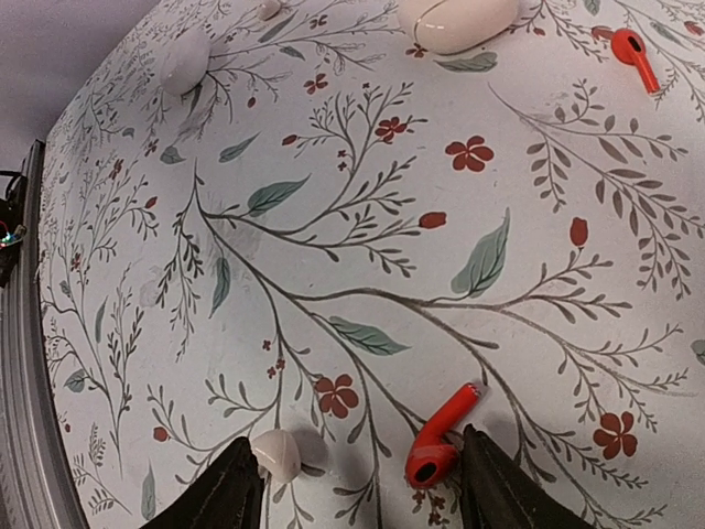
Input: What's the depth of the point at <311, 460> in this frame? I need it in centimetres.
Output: About 11.3 centimetres.
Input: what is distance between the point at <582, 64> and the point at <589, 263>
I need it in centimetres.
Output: Estimated: 8.7 centimetres.
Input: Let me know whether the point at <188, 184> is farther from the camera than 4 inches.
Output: Yes
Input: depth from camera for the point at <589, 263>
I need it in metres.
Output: The depth is 0.099 metres.
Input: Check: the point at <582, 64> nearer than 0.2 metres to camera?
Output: Yes
